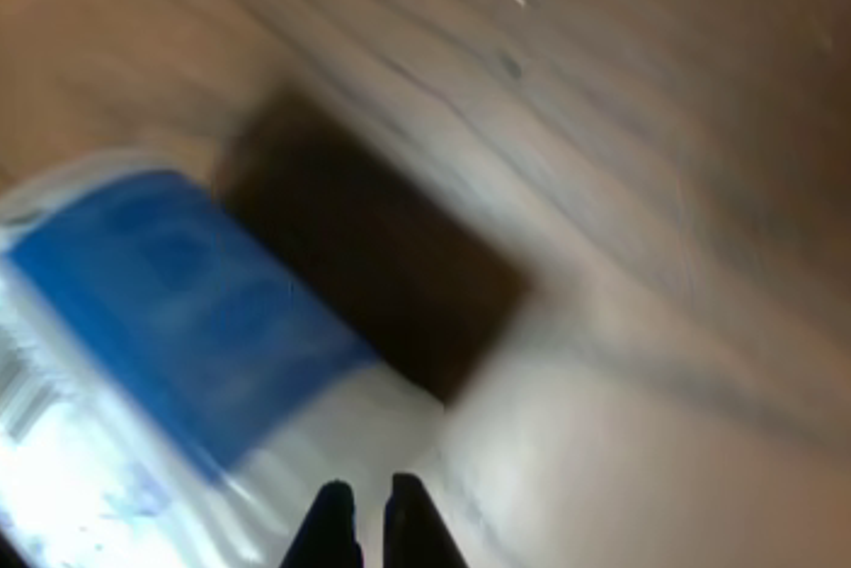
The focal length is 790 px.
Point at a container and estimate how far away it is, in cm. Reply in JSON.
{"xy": [141, 392], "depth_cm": 13.2}
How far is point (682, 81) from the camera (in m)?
0.14
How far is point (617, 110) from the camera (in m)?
0.15
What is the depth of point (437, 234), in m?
0.17
